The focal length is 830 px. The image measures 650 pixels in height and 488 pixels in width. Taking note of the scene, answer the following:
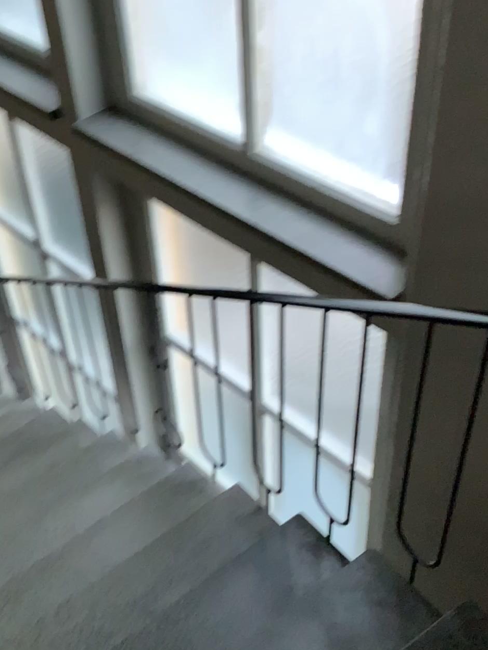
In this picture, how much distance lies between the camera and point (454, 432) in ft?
7.87

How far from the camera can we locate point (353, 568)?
2.38m

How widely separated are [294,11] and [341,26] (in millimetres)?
169

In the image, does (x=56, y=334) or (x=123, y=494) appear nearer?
(x=123, y=494)

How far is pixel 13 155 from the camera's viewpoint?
4.43 m

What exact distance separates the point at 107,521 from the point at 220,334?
37.4 inches

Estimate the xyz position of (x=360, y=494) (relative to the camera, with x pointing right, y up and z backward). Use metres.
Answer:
(0.40, -0.58, -2.86)

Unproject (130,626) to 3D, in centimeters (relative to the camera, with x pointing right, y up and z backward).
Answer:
(-33, -89, -246)

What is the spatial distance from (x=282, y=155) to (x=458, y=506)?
122 centimetres

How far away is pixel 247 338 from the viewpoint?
3420mm

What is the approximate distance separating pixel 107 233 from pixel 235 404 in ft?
3.06

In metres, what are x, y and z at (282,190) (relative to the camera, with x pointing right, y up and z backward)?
(0.13, 0.44, -2.73)

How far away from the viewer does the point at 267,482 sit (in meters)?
3.51

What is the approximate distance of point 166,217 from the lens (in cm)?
357

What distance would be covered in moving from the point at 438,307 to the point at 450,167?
1.32 feet

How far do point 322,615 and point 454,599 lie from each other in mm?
695

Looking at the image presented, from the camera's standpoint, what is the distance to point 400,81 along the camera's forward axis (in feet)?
7.19

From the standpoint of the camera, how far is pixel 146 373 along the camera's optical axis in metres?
3.95

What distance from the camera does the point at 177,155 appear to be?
2956mm
